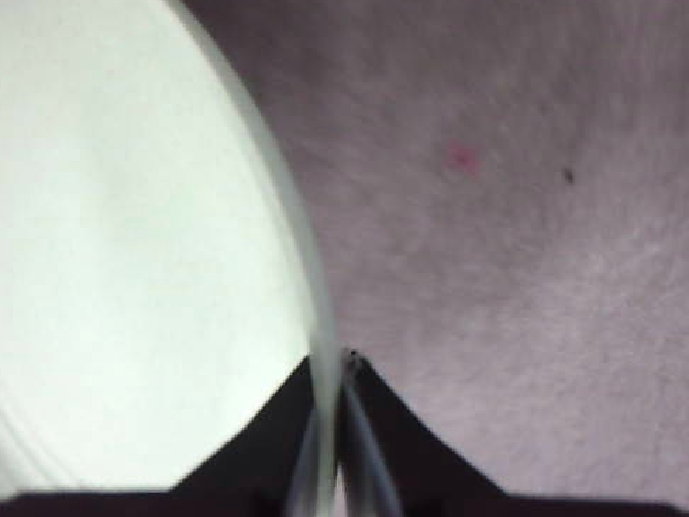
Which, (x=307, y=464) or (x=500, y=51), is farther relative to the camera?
(x=500, y=51)

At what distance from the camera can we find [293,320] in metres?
0.145

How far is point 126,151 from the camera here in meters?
0.156

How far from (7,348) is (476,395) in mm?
166

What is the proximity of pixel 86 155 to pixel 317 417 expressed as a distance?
0.331 ft

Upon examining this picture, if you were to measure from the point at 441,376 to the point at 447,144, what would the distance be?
88 mm

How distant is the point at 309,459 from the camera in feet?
0.319

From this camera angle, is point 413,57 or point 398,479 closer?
point 398,479

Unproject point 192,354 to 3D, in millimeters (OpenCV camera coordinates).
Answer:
(-40, 25, 167)

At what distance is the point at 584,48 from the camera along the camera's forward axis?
0.694ft

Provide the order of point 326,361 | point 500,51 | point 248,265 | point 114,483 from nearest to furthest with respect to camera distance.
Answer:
point 326,361 → point 248,265 → point 114,483 → point 500,51

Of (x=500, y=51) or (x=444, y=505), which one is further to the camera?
(x=500, y=51)

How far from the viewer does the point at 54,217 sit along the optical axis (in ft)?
0.591

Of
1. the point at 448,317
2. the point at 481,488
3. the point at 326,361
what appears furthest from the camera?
the point at 448,317

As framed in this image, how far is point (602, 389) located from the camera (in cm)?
22.6

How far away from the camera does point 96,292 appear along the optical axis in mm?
182

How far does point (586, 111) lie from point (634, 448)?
0.388 ft

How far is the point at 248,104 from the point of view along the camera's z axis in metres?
0.162

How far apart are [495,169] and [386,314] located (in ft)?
0.227

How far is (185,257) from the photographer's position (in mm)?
158

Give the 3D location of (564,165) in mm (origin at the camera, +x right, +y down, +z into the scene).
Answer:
(76, -32, 219)

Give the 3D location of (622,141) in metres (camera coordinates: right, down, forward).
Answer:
(0.092, -0.039, 0.212)

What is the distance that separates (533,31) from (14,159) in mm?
169
